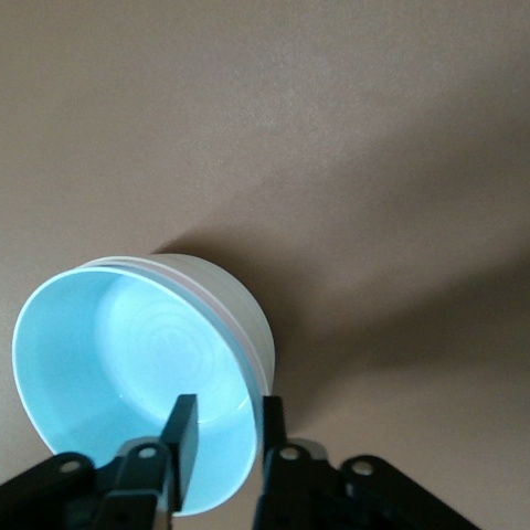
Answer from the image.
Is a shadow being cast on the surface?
Yes, it is.
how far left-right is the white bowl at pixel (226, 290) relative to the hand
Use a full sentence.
The side-to-side move that centers the gripper on the white bowl at pixel (226, 290) is 0.1in to the left.
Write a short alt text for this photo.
A robot gripper reaches toward a stack of nested round containers on a plain beige surface.
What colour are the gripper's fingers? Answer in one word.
Black
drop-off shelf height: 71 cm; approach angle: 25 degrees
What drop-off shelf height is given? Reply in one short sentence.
The drop-off shelf height is 71 cm.
